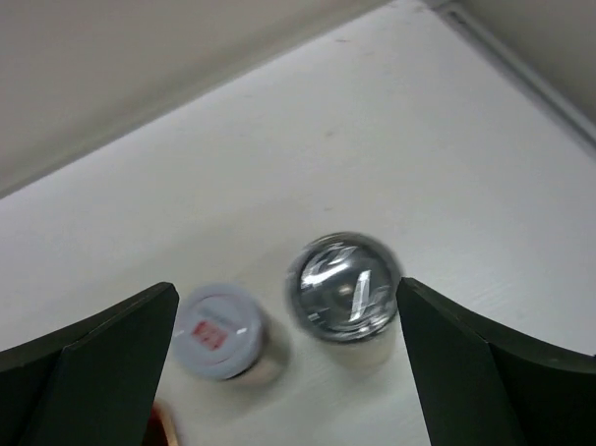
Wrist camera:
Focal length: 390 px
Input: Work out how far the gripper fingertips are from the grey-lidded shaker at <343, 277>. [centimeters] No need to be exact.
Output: Estimated at 6 centimeters.
